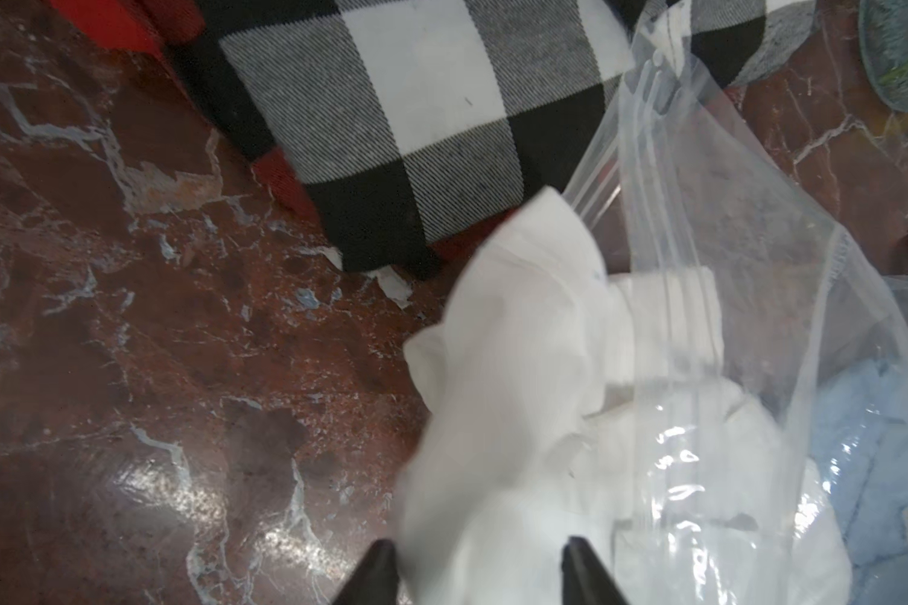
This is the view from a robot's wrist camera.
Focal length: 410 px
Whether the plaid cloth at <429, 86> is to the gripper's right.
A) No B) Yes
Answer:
A)
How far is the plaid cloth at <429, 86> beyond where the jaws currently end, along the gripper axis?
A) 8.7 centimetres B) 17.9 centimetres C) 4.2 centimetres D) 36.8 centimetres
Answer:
A)
